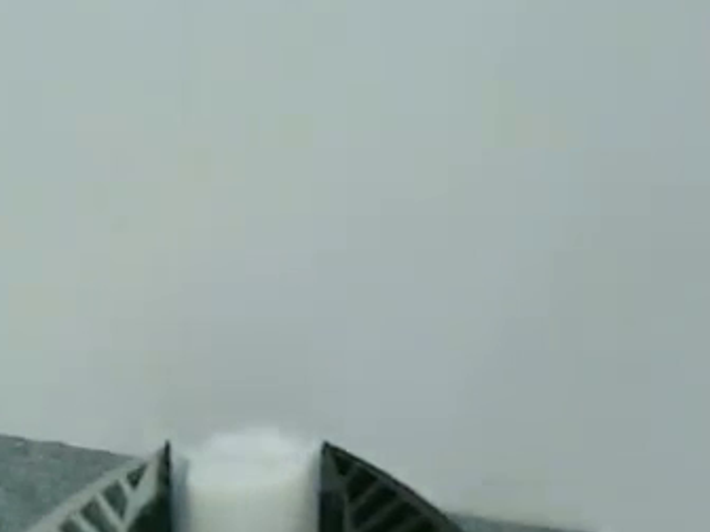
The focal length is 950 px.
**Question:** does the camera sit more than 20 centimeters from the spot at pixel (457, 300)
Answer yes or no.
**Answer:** Yes

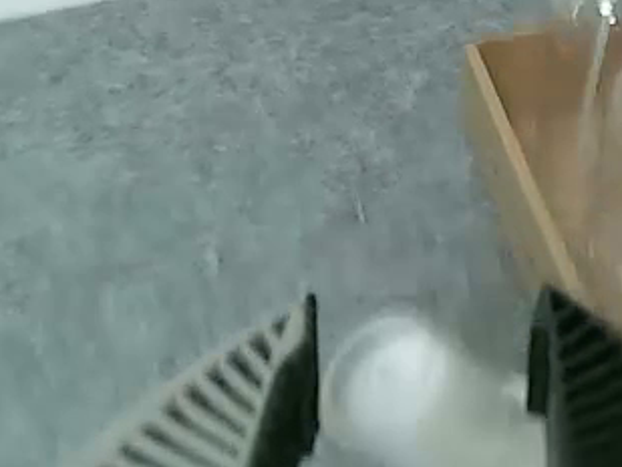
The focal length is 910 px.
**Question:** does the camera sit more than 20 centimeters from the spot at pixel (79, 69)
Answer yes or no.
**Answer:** Yes

